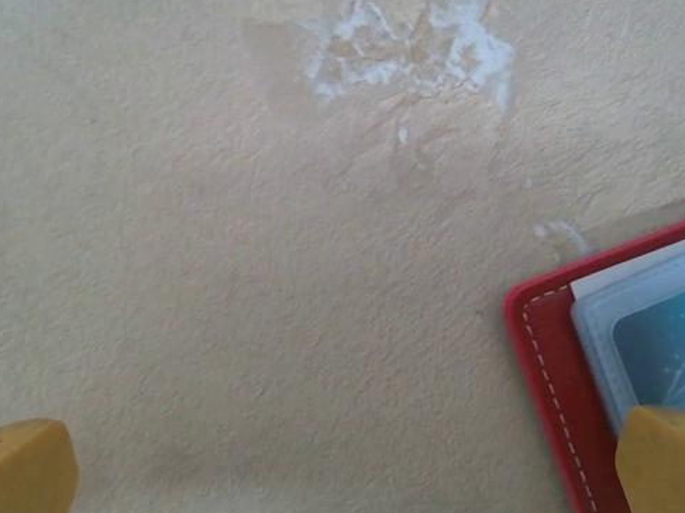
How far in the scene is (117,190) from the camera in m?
0.110

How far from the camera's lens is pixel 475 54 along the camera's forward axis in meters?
0.110

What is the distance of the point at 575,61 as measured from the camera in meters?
0.110

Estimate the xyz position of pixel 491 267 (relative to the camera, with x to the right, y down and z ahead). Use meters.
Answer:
(0.030, 0.002, 0.110)

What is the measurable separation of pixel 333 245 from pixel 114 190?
45 mm

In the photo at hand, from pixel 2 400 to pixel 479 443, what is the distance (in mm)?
96

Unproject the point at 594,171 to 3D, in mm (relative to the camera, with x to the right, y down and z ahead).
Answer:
(51, -17, 110)

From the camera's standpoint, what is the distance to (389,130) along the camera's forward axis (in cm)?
11.0

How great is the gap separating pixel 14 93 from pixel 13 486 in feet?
0.247

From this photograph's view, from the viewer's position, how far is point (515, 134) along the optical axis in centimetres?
11.0

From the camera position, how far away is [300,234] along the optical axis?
110 millimetres

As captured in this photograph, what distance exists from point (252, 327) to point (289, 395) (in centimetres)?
1.5

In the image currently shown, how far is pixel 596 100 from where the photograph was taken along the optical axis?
110mm

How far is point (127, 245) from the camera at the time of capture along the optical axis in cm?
11.0

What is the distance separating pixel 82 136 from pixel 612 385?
0.113 metres

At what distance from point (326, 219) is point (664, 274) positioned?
0.063m

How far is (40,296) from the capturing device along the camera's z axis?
0.110 meters

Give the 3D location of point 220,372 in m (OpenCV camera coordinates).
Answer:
(-0.024, 0.023, 0.110)
